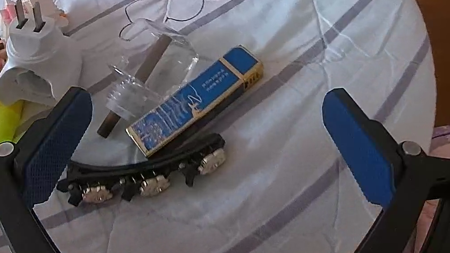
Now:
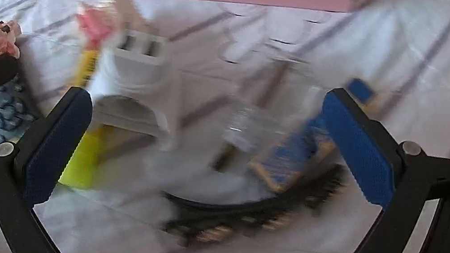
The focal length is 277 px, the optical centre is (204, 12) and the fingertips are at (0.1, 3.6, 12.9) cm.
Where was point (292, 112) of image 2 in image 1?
[169, 82]
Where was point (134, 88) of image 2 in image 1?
[26, 60]
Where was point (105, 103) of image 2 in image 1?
[18, 80]
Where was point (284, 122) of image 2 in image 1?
[160, 91]
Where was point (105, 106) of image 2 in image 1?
[19, 82]
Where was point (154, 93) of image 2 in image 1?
[43, 65]
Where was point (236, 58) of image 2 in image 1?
[130, 37]
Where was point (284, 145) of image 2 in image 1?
[157, 112]
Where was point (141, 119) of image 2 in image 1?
[46, 92]
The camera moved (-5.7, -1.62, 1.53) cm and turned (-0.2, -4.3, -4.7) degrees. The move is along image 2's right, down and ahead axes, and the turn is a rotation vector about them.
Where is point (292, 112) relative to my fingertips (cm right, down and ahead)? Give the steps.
In image 1: (169, 82)
Lens distortion: significant, but it mostly cancels in the depth
Without the rotation = (169, 82) rotated by (0.2, 4.3, 4.7) degrees = (184, 78)
Parallax in x = 184 - 292 = -108 px
Pixels from centre = 184 - 204 = -20 px
Depth = (focal length * move right - pixels from centre * move ahead) / parallax = (277 * (-5.7) - (-20) * 1.53) / (-108) = (-1578.9 - (-30.6)) / (-108) = -1548.3 / (-108) = 14.3 cm
Right of the camera ≈ 4.9 cm
Down from the camera ≈ 5.6 cm
Offset = (right, down, depth) - fingertips = (4.9, 5.6, 14.3) - (0.1, 3.6, 12.9) = (4.8, 2.0, 1.4) cm
Would closing now pinch that exact spot? no
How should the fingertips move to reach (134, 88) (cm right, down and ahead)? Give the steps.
In image 1: (26, 60)
Lens distortion: too large to triangulate
Estimated depth ≈ 11.9 cm
Right of the camera ≈ -3.2 cm
Down from the camera ≈ 3.4 cm
Offset = (right, down, depth) - fingertips = (-3.2, 3.4, 11.9) - (0.1, 3.6, 12.9) = (-3.3, -0.2, -1.0) cm
Would closing now pinch that exact spot? maybe
